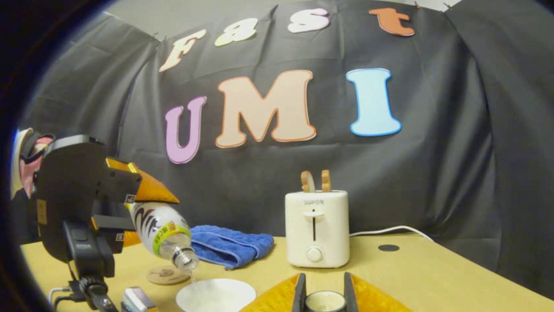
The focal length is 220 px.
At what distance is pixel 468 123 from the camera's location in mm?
527

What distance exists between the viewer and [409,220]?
572 mm

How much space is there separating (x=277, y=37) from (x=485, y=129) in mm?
982

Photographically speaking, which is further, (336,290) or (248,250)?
(248,250)

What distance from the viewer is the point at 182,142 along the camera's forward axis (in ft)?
3.003

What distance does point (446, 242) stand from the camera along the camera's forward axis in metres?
0.514

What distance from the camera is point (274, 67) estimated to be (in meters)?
0.813

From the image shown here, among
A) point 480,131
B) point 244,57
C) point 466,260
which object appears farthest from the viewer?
point 244,57

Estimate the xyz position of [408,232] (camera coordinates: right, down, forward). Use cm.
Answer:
(44.5, 29.2, 57.7)

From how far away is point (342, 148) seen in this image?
70.3 cm

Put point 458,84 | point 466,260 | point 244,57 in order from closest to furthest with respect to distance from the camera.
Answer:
point 466,260 → point 458,84 → point 244,57

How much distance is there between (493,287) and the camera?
126mm

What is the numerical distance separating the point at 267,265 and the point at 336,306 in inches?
14.70

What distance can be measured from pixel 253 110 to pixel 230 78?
0.231 meters

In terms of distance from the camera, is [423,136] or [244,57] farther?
[244,57]

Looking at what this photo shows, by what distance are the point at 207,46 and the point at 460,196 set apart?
1407 millimetres

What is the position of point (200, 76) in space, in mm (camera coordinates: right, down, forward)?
(-393, -449, 933)

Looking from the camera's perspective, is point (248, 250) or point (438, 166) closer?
point (248, 250)

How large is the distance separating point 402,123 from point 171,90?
1103 millimetres

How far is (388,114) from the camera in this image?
0.656 m

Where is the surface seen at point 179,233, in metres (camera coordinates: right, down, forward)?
(-0.131, 0.102, 0.235)

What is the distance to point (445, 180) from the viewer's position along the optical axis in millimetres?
540

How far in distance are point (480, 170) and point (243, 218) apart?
3.050ft
